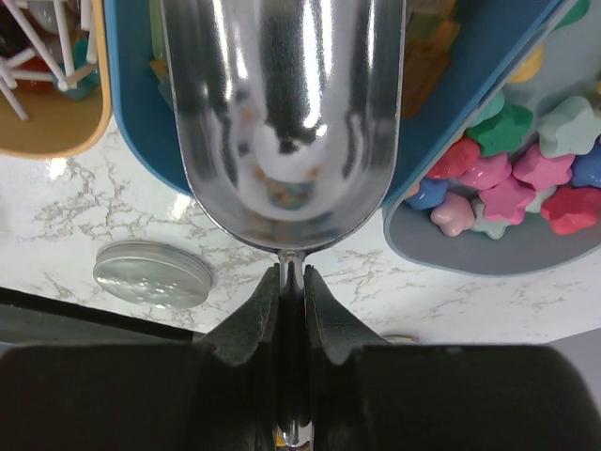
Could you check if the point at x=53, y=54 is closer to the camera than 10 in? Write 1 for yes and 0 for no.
1
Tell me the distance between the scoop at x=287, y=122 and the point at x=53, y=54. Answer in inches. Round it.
3
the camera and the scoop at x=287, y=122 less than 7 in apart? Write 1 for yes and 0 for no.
1
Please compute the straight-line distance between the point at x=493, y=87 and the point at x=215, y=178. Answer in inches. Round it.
3
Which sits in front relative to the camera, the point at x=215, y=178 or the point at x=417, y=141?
point at x=215, y=178
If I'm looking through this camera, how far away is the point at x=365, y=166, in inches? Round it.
4
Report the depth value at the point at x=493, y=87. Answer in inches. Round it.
4
